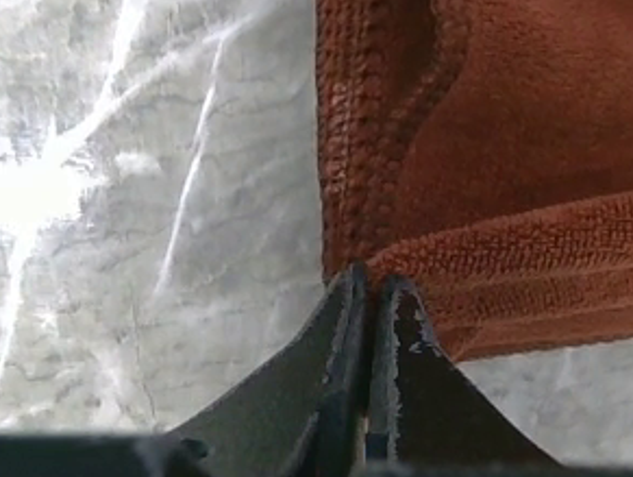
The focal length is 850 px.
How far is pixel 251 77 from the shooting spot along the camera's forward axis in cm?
18.4

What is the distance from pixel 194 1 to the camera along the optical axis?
0.177m

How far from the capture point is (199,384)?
0.682 ft

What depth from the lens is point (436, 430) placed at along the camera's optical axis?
8.3 centimetres

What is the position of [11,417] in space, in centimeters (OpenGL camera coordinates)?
(-6.9, -4.1, -20.5)

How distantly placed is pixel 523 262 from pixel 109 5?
0.319 ft

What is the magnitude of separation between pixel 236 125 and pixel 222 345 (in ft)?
0.173

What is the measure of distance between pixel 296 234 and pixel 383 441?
118 millimetres

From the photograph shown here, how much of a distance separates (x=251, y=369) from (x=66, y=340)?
4.2 cm

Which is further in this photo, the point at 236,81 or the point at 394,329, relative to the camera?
the point at 236,81

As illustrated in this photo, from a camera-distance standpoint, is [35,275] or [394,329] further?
[35,275]

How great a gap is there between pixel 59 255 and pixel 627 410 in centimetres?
15.1

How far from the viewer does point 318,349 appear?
108 millimetres

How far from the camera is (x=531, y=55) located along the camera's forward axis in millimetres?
171

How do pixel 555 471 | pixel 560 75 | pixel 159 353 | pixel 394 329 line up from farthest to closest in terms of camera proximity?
1. pixel 159 353
2. pixel 560 75
3. pixel 394 329
4. pixel 555 471

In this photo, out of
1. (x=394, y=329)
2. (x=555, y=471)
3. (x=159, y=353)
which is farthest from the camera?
(x=159, y=353)

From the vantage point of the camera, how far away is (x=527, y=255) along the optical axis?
156 millimetres

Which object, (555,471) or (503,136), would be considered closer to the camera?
(555,471)

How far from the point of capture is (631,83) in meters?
0.179

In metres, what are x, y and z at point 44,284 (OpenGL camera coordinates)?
(-0.059, -0.010, -0.195)

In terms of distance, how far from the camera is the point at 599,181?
185 millimetres

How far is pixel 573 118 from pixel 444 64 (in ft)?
0.108

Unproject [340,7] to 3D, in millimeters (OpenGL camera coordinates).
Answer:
(5, 47, -173)
